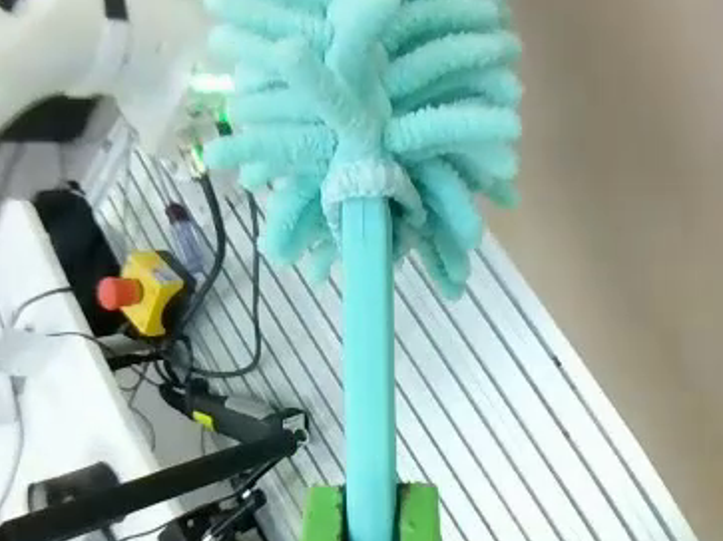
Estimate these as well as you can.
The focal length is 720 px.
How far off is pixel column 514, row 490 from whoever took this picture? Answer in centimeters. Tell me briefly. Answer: Close to 60.6 cm.
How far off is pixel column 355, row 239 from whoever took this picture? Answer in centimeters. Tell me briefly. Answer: Close to 13.9 cm.
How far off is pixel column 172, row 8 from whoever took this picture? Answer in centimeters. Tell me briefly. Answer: Close to 66.5 cm.
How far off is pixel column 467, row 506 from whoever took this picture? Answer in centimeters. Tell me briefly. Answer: Close to 63.8 cm.
